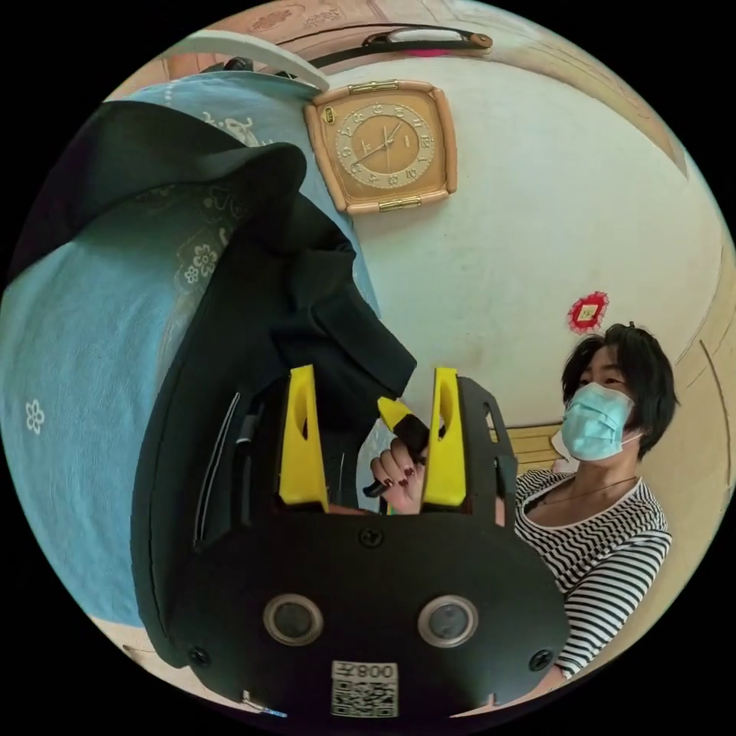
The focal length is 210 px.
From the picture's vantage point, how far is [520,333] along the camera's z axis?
37.10 inches

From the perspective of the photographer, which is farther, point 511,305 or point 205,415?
point 511,305

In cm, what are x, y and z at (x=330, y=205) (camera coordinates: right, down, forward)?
(-10.9, -46.6, 47.9)

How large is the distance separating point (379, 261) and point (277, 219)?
0.561 metres

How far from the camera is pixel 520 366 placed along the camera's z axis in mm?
1149

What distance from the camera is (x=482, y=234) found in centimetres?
60.3

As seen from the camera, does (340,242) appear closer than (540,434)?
Yes

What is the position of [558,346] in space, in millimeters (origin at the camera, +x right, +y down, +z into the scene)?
(1083, -160, 946)

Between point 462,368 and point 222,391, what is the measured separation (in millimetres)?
1281

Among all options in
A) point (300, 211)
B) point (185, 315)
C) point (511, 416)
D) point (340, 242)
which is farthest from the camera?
point (511, 416)

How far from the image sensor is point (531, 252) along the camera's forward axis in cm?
60.0

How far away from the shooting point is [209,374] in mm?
205

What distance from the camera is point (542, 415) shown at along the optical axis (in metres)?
1.633

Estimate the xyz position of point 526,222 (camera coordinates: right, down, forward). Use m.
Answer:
(0.546, -0.531, 0.515)

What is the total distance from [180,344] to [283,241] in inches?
9.32

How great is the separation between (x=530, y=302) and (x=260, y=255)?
103.9 cm

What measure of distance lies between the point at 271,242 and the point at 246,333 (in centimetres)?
15.7

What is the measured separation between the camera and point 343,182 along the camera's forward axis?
460 millimetres

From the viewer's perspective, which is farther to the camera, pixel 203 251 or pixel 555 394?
pixel 555 394

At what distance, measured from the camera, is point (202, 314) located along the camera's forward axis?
0.195 m

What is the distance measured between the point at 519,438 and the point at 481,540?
235.4cm

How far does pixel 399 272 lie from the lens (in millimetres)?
802

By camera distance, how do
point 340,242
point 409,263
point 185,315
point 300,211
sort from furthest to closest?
point 409,263 → point 340,242 → point 300,211 → point 185,315
